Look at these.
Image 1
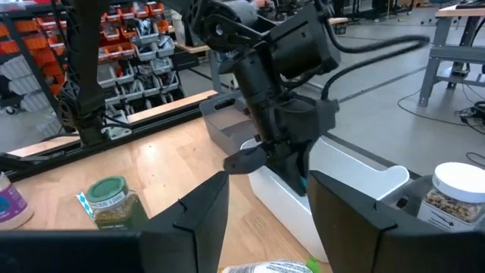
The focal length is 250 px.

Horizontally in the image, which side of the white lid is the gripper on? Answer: left
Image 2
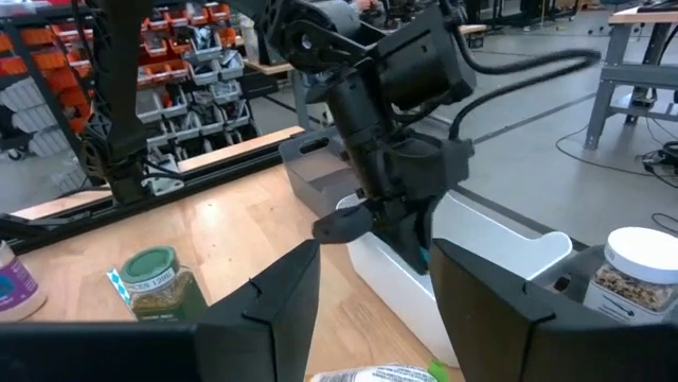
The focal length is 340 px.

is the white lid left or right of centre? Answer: right
